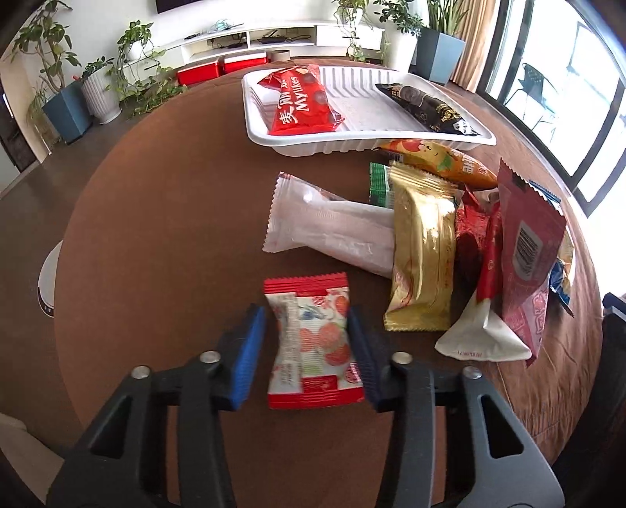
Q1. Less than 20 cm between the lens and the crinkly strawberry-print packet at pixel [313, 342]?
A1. Yep

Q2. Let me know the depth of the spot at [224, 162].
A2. 19.4 cm

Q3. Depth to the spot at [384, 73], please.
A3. 27.0 cm

